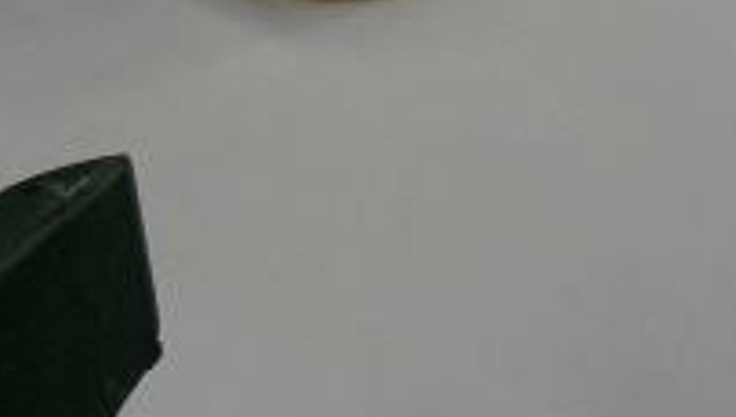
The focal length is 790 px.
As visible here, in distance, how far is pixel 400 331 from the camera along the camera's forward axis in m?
0.19

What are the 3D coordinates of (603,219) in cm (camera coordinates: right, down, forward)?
(6.5, 0.3, 21.1)

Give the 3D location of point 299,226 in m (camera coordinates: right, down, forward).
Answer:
(-0.018, 0.005, 0.228)

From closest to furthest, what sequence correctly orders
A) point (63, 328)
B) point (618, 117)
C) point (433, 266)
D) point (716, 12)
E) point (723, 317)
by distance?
1. point (63, 328)
2. point (723, 317)
3. point (433, 266)
4. point (618, 117)
5. point (716, 12)

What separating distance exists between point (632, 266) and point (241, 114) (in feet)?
0.49

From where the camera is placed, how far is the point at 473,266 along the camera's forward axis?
20.4 centimetres

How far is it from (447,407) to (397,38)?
184 millimetres

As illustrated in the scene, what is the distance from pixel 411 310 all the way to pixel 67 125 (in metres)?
0.16

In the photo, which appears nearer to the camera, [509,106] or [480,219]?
[480,219]

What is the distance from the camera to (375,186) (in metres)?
0.24

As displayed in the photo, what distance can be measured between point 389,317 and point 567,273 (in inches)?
1.82

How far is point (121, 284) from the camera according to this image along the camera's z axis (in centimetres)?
8.6

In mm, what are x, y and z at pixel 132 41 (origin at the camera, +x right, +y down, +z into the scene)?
(-95, -69, 342)

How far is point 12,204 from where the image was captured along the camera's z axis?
0.08m

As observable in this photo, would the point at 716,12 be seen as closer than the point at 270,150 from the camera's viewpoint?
No

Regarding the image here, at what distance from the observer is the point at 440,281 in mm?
201

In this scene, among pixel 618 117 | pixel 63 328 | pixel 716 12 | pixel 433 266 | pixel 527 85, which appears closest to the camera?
pixel 63 328

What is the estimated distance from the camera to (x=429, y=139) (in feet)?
0.84

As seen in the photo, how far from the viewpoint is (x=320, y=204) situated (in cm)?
23.4

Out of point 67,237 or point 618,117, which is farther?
point 618,117

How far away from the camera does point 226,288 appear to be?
8.33 inches

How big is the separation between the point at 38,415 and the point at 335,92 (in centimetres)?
22.3

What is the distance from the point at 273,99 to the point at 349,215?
3.06 inches
